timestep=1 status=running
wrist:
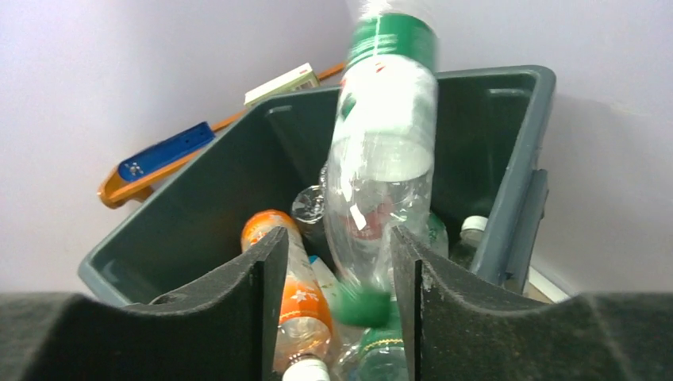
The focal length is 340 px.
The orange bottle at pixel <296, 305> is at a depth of 254 millimeters.
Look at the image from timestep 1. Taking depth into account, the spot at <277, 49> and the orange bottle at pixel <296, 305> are 474 millimeters apart.
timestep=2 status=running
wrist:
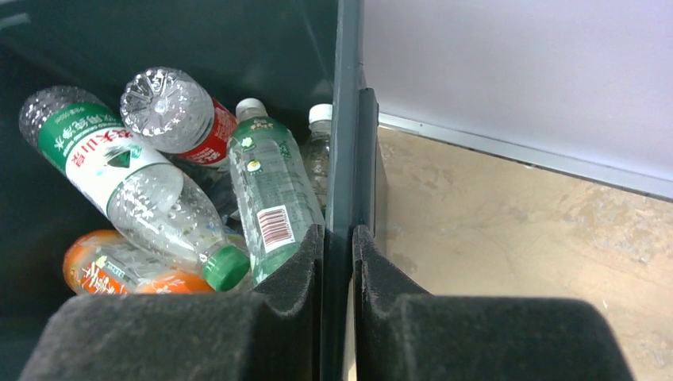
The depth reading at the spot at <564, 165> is 451 millimeters.
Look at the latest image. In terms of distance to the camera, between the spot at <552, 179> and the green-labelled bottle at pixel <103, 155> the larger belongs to the spot at <552, 179>.
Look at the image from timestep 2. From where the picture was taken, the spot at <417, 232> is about 469 millimeters away.
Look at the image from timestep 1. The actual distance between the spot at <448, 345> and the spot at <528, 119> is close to 177 millimeters.
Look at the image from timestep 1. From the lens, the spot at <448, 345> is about 67 millimeters away.
